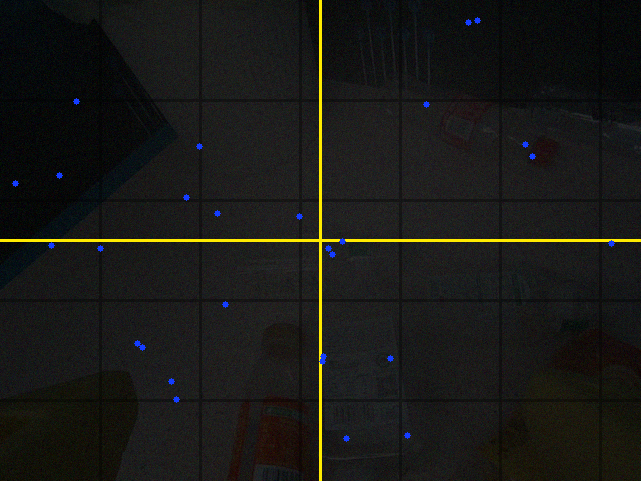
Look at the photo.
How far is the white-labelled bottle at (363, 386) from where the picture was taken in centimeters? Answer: 29.2 cm.
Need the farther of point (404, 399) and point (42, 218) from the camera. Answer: Point (42, 218).
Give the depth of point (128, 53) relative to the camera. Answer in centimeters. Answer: 42.1 cm.
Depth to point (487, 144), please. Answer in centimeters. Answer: 44.8 cm.
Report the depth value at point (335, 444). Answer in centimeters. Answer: 27.1 cm.
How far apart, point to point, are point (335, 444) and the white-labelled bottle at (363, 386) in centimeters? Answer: 4.5 cm.
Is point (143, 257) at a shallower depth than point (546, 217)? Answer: No.
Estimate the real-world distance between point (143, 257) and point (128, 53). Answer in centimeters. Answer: 24.3 cm.
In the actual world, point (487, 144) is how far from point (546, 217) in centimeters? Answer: 10.6 cm.
